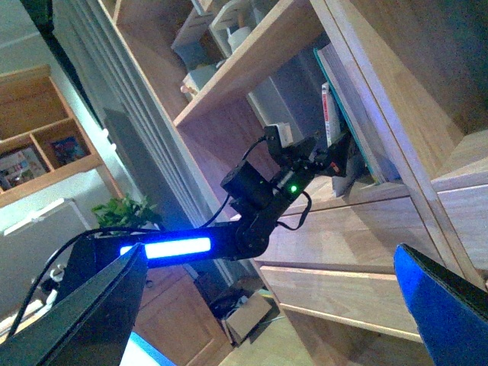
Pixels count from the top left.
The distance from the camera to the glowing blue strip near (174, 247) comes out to 15.9 inches.
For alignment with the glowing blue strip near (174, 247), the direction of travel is left.
